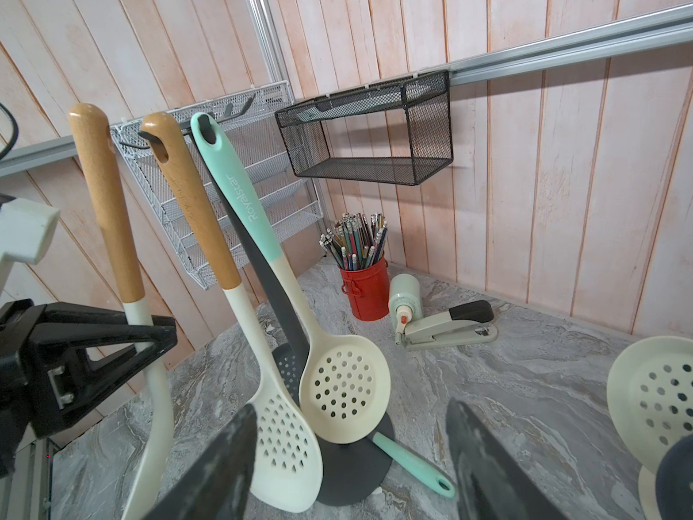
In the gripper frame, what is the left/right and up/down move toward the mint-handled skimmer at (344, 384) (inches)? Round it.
It's 1 in left and 7 in down.
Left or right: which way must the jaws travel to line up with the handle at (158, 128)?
Left, no doubt.
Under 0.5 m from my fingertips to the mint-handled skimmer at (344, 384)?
yes
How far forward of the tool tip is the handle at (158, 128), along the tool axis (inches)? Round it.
5 in forward.
